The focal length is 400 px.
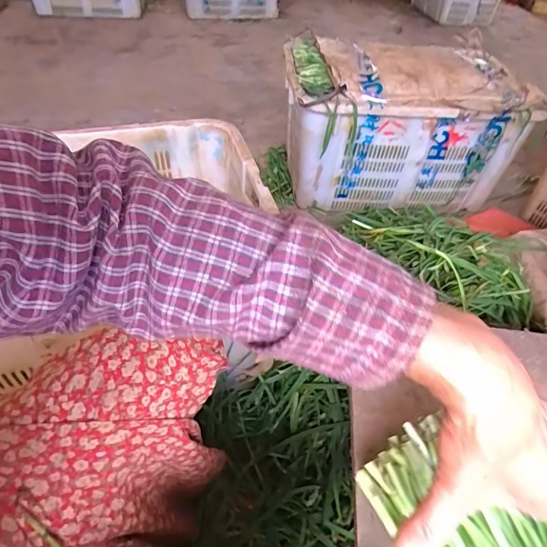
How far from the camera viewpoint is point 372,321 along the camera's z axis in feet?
0.635

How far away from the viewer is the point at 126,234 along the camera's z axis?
211mm

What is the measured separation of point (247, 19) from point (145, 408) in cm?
239.4

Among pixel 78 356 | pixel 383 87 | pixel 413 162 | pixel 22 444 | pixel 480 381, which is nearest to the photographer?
pixel 480 381

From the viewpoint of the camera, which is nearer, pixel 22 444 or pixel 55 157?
pixel 55 157

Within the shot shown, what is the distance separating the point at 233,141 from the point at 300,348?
621mm

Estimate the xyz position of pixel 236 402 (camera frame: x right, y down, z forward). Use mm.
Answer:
(-66, 233, 738)

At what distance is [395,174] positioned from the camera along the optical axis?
3.657ft

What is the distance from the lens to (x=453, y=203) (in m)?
1.214

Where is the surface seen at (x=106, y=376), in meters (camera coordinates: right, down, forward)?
(-0.148, 0.091, 0.360)

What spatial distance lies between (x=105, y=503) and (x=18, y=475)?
0.078 metres

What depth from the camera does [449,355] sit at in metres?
0.191

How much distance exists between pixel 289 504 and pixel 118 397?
40.3 cm

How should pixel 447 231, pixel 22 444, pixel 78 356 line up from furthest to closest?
pixel 447 231, pixel 78 356, pixel 22 444

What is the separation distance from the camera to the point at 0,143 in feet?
0.599

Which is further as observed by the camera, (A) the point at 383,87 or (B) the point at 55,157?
(A) the point at 383,87

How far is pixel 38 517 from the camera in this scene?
13.15 inches

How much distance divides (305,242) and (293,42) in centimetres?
115.7

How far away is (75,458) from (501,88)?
3.885 feet

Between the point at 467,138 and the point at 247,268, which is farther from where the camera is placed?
the point at 467,138

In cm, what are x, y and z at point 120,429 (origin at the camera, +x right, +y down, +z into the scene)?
(-13.5, 13.8, 35.9)

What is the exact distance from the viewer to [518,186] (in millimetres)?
1459

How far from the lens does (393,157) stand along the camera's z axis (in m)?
1.076
